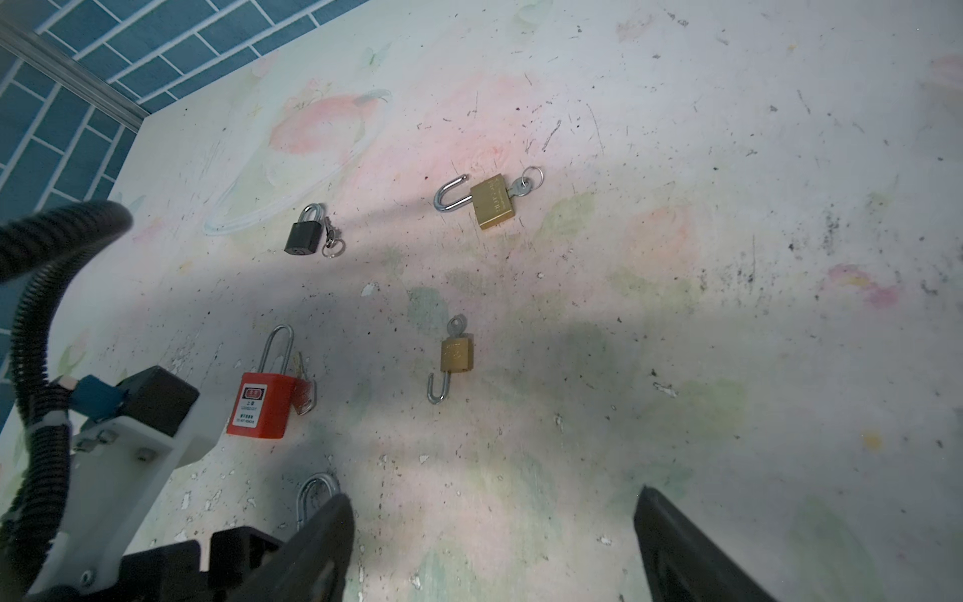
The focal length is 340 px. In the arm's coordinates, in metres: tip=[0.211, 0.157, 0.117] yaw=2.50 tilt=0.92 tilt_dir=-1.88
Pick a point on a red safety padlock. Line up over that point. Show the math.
Red safety padlock: at (262, 406)
Going straight down, the gripper lands at: (563, 485)
Offset right in the picture ≈ -0.218 m
Offset up in the picture ≈ 0.047 m
Picture right, in the arm's axes = (cos(yaw), sin(yaw)) = (cos(2.50), sin(2.50)) = (-0.801, 0.598)
Picture up, in the arm's axes = (-sin(yaw), cos(yaw)) = (-0.598, -0.801)
Move = offset right × picture right + offset up × picture up = -0.218 × (-0.801, 0.598) + 0.047 × (-0.598, -0.801) = (0.147, -0.168) m
Target = tip + move = (0.211, 0.157) + (0.147, -0.168) = (0.358, -0.011) m
Length of the move = √(0.147² + (-0.168)²) = 0.223 m
Already lined up (within 0.02 m)? 0.223 ≥ 0.02, so no
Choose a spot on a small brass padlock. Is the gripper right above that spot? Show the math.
Small brass padlock: at (489, 197)
Going straight down, the gripper lands at: (563, 485)
Offset right in the picture ≈ -0.036 m
Offset up in the picture ≈ 0.184 m
Picture right, in the arm's axes = (cos(yaw), sin(yaw)) = (cos(2.50), sin(2.50)) = (-0.801, 0.598)
Picture up, in the arm's axes = (-sin(yaw), cos(yaw)) = (-0.598, -0.801)
Move = offset right × picture right + offset up × picture up = -0.036 × (-0.801, 0.598) + 0.184 × (-0.598, -0.801) = (-0.081, -0.169) m
Target = tip + move = (0.211, 0.157) + (-0.081, -0.169) = (0.130, -0.012) m
Length of the move = √((-0.081)² + (-0.169)²) = 0.187 m
Lined up (within 0.02 m)? 0.187 ≥ 0.02, so no
